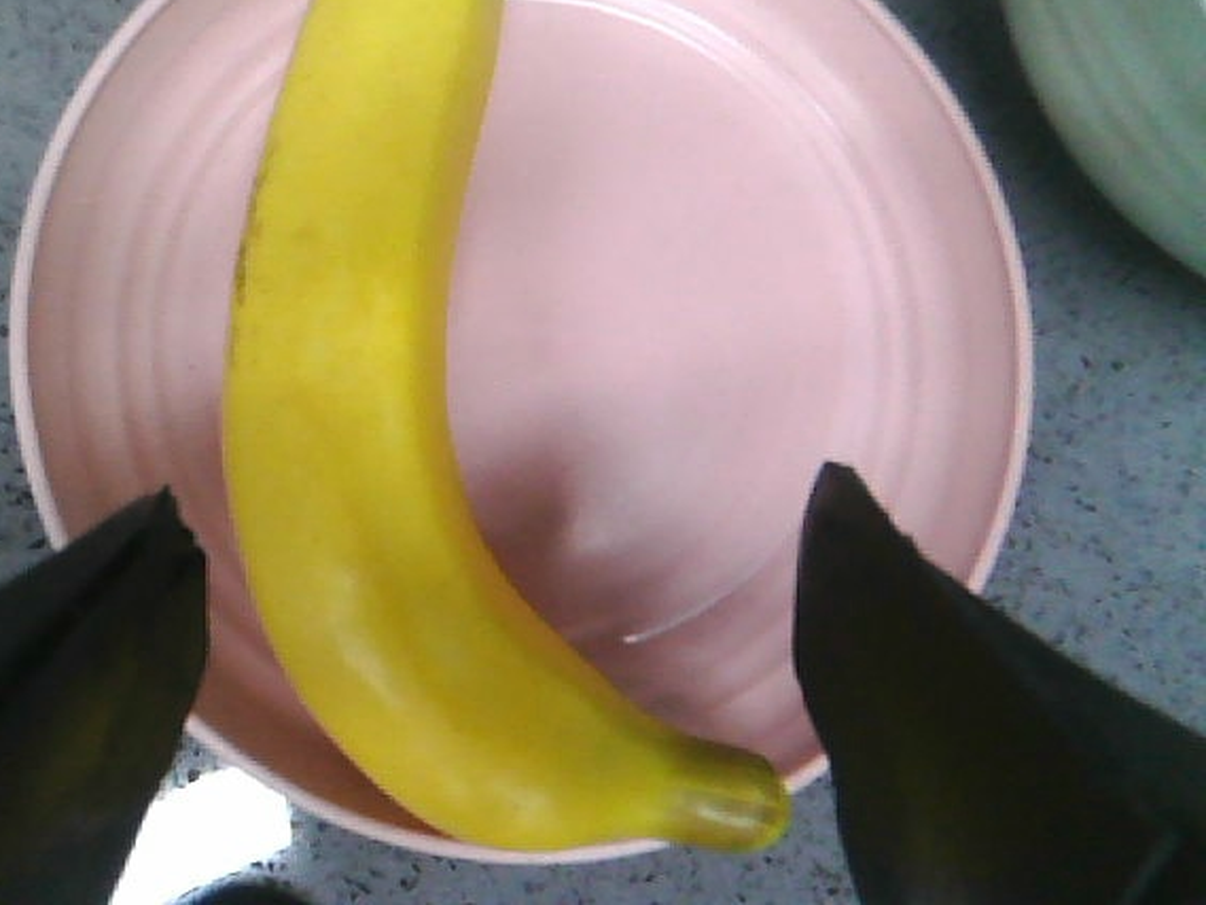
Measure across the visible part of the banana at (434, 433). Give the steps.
Physical size ≈ 14.6 cm
Endpoints: (303, 28), (569, 847)
Apparent size = sqrt((569 - 303)^2 + (847 - 28)^2) = 861 px
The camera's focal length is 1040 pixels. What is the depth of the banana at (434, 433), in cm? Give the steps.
Depth = focal length * physical size / apparent size = 1040 * 14.6 / 861 = 17.6 cm
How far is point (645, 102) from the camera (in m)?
0.230
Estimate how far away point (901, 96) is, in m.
0.223
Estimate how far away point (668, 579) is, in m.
0.217
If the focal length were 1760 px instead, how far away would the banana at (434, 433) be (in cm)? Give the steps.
Depth = focal length * physical size / apparent size = 1760 * 14.6 / 861 = 29.8 cm
